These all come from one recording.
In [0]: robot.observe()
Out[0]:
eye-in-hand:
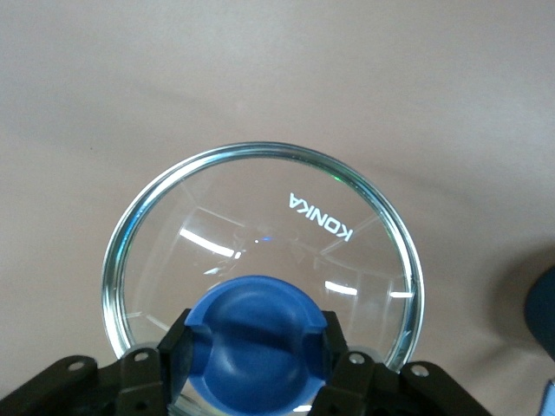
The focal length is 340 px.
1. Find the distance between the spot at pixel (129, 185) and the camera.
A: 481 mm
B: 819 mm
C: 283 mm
A
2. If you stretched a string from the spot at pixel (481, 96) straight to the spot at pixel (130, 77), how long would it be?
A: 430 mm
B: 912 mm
A
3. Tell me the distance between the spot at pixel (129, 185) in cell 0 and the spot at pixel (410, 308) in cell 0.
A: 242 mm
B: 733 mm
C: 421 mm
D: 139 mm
C
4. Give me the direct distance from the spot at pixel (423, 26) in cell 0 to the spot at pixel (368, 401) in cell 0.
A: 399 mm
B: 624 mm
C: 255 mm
A
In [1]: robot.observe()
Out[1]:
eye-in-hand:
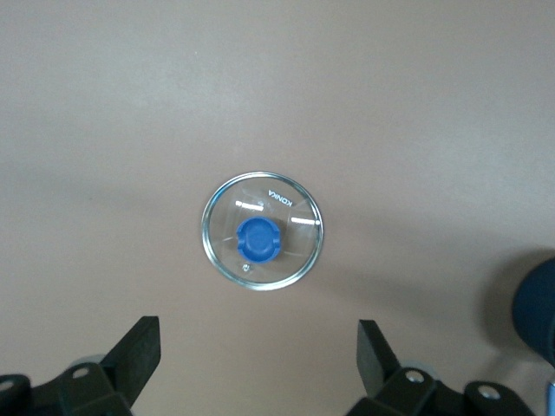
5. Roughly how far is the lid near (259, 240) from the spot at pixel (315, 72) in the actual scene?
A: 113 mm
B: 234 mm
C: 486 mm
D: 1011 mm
B
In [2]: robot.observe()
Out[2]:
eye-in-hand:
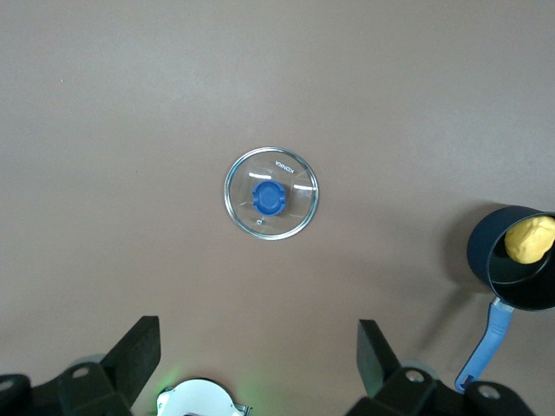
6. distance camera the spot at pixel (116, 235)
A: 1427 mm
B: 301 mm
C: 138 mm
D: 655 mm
D
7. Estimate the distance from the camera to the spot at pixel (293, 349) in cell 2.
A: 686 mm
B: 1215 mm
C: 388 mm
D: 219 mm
A
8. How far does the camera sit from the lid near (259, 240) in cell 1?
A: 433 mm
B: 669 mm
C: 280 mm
A
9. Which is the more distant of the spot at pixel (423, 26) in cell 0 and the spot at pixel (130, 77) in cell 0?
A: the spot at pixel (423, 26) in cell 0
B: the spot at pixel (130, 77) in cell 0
B
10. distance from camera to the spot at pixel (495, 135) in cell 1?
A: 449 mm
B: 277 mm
A
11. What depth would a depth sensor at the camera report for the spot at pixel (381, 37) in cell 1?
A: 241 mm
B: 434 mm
B
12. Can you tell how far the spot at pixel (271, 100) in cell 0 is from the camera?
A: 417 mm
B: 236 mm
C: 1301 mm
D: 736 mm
A
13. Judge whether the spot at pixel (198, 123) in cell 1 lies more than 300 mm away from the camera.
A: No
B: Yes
B
